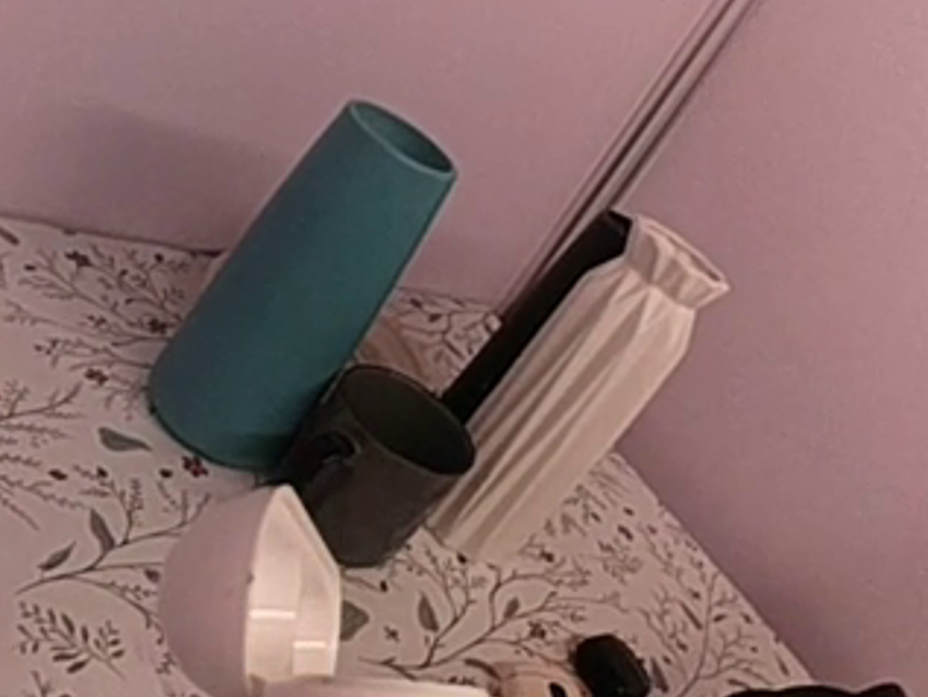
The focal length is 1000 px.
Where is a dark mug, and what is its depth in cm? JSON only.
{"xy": [343, 478], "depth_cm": 52.7}
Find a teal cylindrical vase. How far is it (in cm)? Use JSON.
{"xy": [285, 314], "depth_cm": 53.0}
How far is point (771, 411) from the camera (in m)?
0.87
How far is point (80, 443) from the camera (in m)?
0.52
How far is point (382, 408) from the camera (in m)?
0.59
